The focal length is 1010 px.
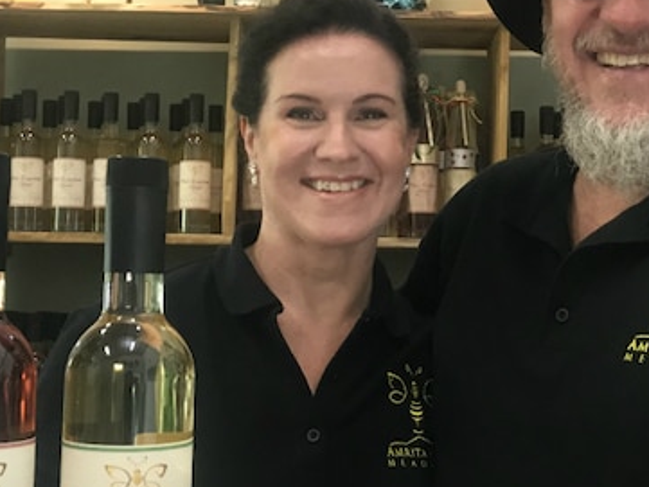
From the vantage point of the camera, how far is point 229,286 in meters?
1.22

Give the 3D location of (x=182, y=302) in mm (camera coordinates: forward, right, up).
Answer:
(1227, -170, -71)

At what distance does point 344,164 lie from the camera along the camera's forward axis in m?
1.16

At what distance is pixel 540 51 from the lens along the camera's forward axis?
1392 mm

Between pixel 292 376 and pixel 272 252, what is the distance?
165mm

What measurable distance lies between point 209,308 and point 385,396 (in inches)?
9.3

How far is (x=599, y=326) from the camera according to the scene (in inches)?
40.0

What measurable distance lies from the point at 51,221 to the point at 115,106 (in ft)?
1.10

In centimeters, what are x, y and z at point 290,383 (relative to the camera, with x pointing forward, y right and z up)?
(117, -4, -16)

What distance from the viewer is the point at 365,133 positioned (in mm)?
1171

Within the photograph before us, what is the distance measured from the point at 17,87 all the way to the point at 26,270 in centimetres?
49

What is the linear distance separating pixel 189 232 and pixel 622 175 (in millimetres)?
1486

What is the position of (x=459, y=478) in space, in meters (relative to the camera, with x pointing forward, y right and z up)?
(1.12, 0.15, -0.26)

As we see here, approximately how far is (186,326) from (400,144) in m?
0.33

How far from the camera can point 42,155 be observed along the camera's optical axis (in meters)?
2.52

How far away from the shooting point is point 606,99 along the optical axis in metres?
1.11

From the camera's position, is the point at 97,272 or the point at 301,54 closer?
the point at 301,54

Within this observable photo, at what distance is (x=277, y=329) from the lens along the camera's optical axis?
119 centimetres

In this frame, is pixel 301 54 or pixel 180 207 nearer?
pixel 301 54

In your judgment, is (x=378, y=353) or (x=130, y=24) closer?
(x=378, y=353)

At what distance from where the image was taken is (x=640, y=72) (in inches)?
43.3
